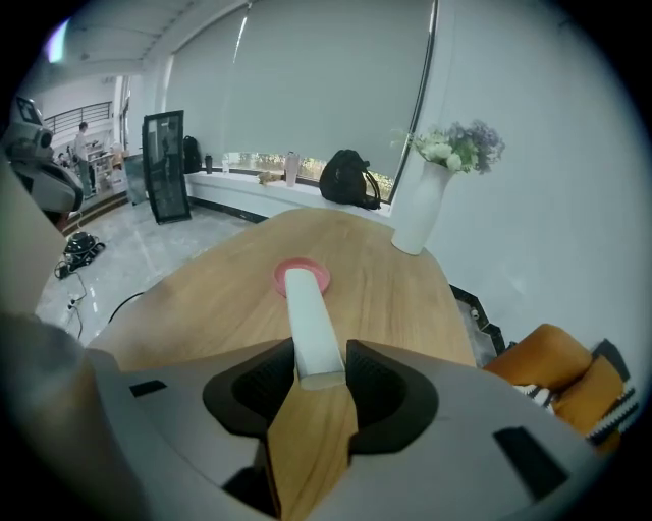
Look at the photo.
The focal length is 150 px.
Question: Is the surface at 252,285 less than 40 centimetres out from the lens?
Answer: Yes.

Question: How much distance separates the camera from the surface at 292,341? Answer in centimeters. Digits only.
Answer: 10.2

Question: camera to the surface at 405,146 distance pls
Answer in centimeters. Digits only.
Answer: 83.4

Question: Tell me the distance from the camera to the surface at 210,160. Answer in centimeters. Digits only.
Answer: 129.3

